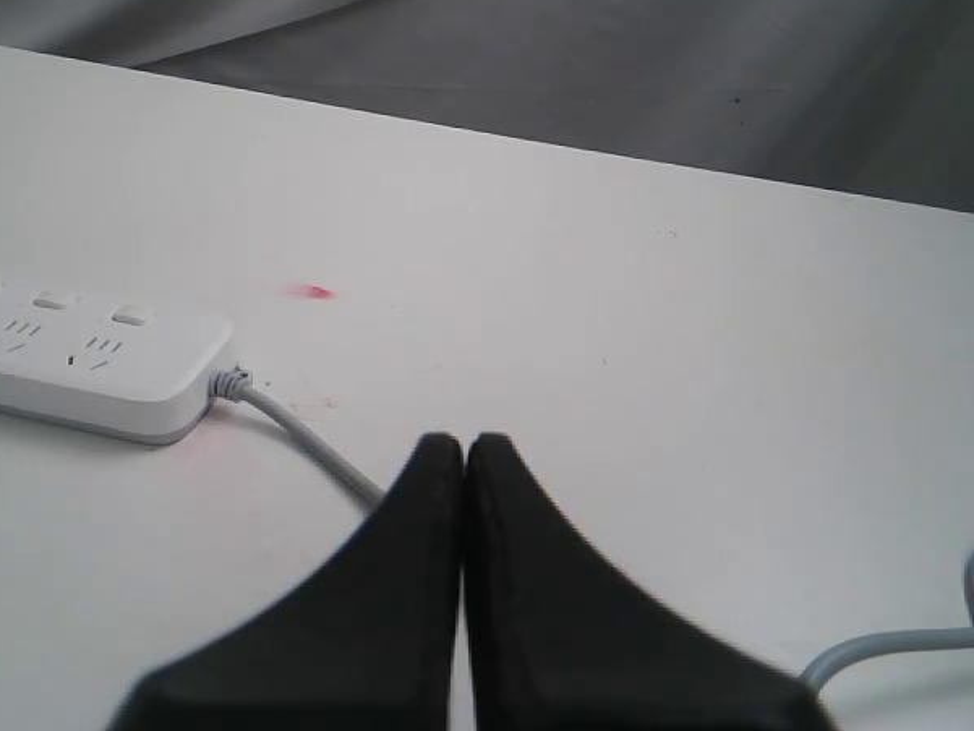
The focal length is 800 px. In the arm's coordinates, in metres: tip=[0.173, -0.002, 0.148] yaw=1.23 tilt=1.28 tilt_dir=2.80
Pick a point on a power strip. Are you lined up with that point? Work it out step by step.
Power strip: pixel (107, 365)
Spot straight below the gripper: below the picture
Offset right in the picture ≈ -0.149 m
Offset up in the picture ≈ 0.199 m
Picture right, in the arm's axes = (cos(yaw), sin(yaw)) = (cos(1.23), sin(1.23)) = (0.334, 0.942)
Picture up, in the arm's axes = (-sin(yaw), cos(yaw)) = (-0.942, 0.334)
Move = offset right × picture right + offset up × picture up = -0.149 × (0.334, 0.942) + 0.199 × (-0.942, 0.334) = (-0.237, -0.074) m
Goal = tip + move = (0.173, -0.002) + (-0.237, -0.074) = (-0.064, -0.076) m
Length of the move = √((-0.237)² + (-0.074)²) = 0.248 m
Lined up (within 0.02 m)? 0.248 ≥ 0.02, so no
